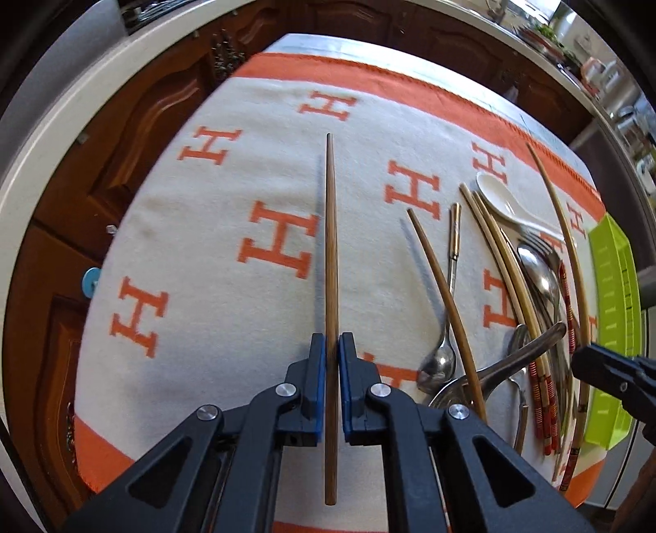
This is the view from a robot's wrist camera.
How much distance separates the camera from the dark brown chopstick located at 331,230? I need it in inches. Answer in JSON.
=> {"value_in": 6.2}
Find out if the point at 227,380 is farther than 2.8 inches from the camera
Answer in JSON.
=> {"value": true}
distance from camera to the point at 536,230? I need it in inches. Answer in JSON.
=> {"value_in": 7.3}
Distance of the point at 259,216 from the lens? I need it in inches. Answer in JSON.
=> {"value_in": 6.3}
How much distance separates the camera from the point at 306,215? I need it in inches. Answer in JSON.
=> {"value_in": 6.4}
